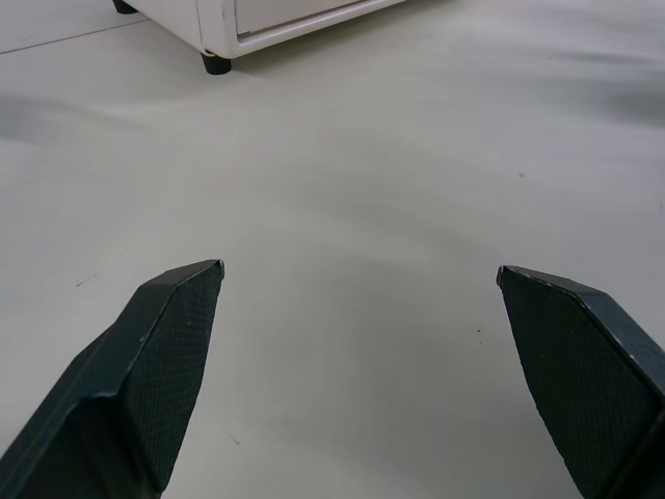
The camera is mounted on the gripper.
Q1. Of the two, point [241, 79] and point [609, 350], which is closest to the camera?
A1. Point [609, 350].

Q2. I need to know if point [121, 358] is closer than 0.08 m to the camera. Reply YES or NO.
A2. YES.

Q3. how far between point [137, 469] and point [605, 403]
A3. Approximately 0.074 m.

Q4. How far would I have to move to get from point [241, 79] to point [609, 350] in a straight line?
A4. Approximately 0.282 m.

Q5. How long would a straight line from point [121, 358] to point [579, 437] be?
A5. Approximately 0.075 m.

Q6. More than 0.08 m between the camera and point [147, 406]? Reply YES or NO.
A6. NO.

Q7. depth from camera for point [137, 469]
A7. Approximately 0.062 m.

Q8. Range to point [579, 437]?
A8. Approximately 0.069 m.

